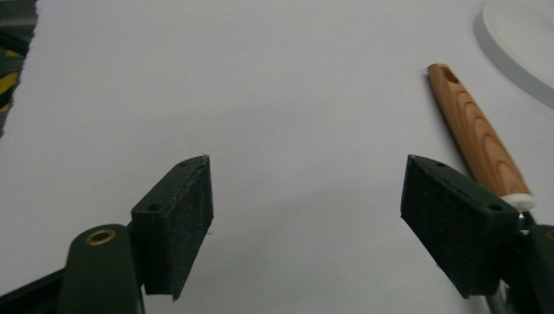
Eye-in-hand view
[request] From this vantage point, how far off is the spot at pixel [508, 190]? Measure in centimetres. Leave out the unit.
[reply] 14.2
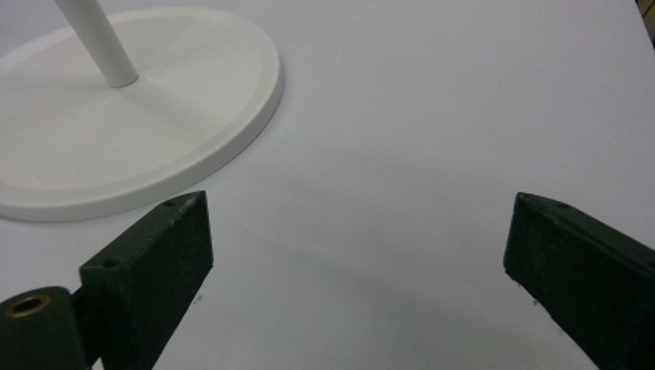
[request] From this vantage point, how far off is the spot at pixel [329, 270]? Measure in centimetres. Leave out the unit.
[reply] 14.1
